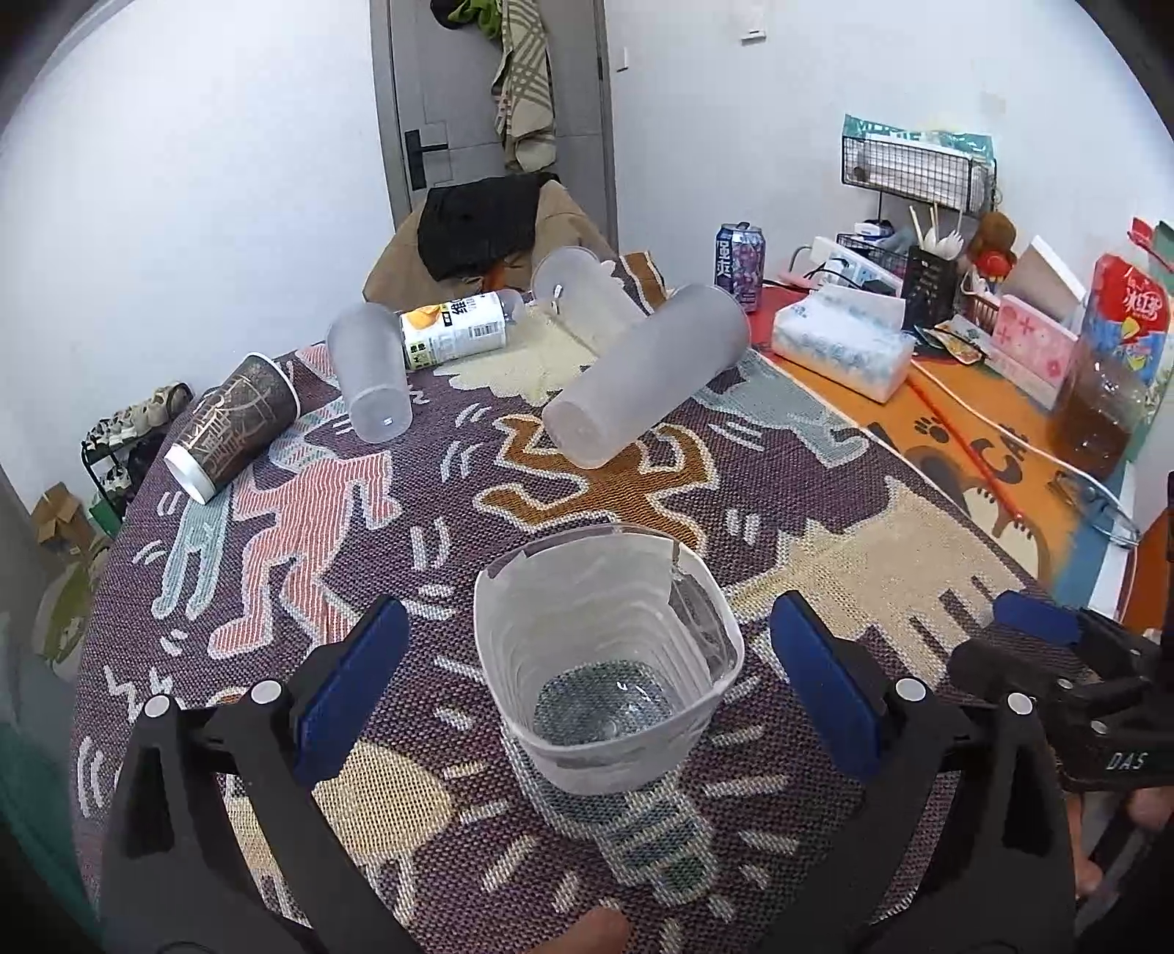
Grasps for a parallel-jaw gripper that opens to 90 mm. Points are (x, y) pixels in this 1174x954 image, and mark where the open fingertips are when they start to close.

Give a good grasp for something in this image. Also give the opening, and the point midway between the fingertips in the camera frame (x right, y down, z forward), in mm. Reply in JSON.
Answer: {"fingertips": [[465, 664], [749, 644]], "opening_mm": 90, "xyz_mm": [6, 58, 129]}

